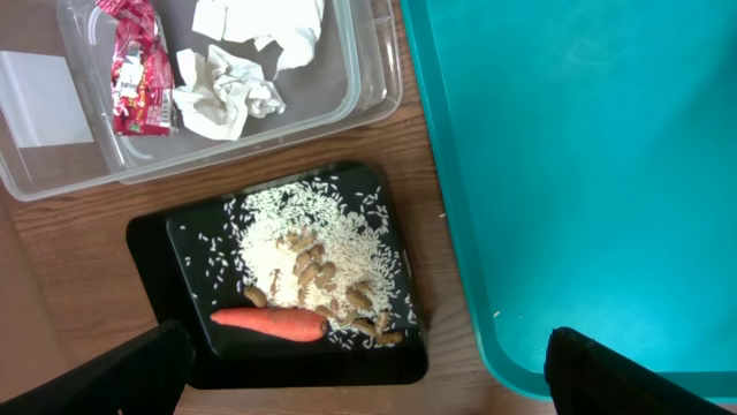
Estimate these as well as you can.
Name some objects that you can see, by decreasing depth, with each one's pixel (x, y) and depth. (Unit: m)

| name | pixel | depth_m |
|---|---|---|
| black tray | [179, 281] | 0.399 |
| brown nut | [253, 294] | 0.366 |
| orange carrot | [298, 325] | 0.344 |
| brown nut | [363, 325] | 0.337 |
| brown nut | [302, 261] | 0.334 |
| brown nut | [395, 337] | 0.334 |
| brown nut | [382, 321] | 0.332 |
| brown nut | [317, 251] | 0.330 |
| brown nut | [327, 272] | 0.330 |
| brown nut | [309, 273] | 0.328 |
| red candy wrapper | [142, 77] | 0.327 |
| brown nut | [354, 296] | 0.326 |
| clear plastic container | [354, 77] | 0.292 |
| crumpled white tissue | [220, 91] | 0.286 |
| crumpled white tissue | [295, 25] | 0.260 |
| teal tray | [585, 152] | 0.255 |

